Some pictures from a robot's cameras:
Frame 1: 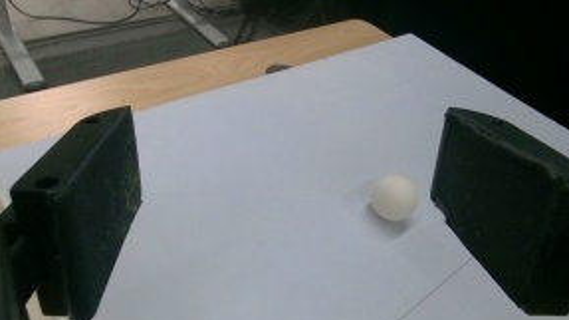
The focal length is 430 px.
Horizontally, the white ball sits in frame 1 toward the right.
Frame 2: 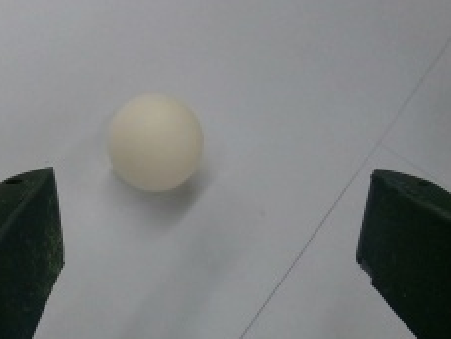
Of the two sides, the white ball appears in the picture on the left.
